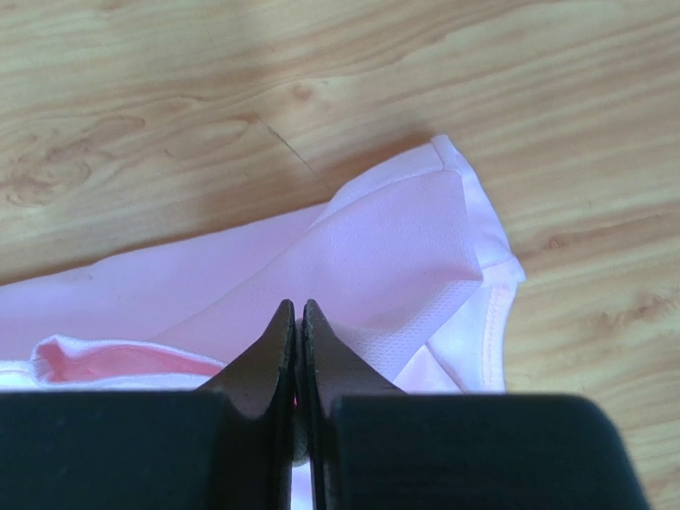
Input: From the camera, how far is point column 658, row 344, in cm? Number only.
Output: 28.5
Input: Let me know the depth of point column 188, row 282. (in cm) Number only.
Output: 24.1
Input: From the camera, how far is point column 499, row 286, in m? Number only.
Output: 0.258
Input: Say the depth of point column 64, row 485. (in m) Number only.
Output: 0.028
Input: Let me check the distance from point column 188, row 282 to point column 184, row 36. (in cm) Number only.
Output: 12.4
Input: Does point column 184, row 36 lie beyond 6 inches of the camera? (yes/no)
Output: yes
